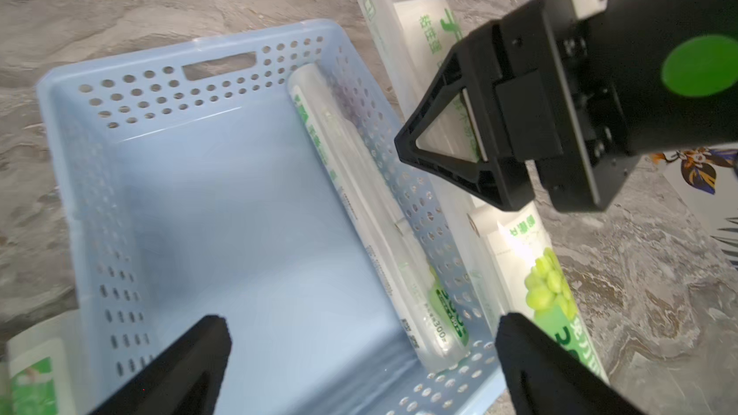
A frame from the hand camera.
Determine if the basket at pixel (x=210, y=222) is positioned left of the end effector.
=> Yes.
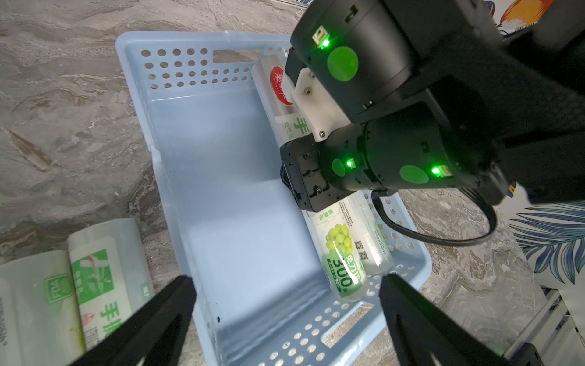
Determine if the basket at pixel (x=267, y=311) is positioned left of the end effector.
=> Yes.
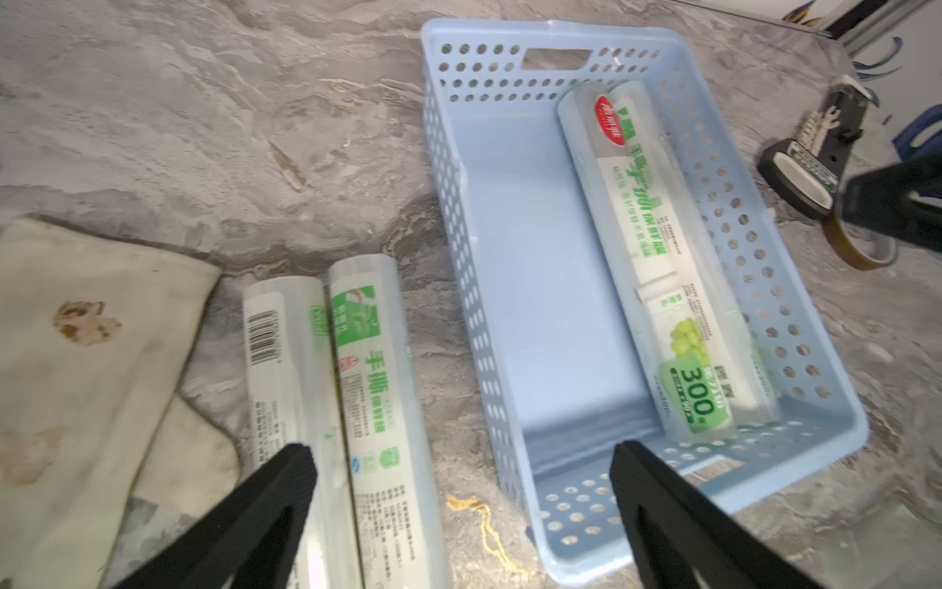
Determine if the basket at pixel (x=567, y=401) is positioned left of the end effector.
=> No.
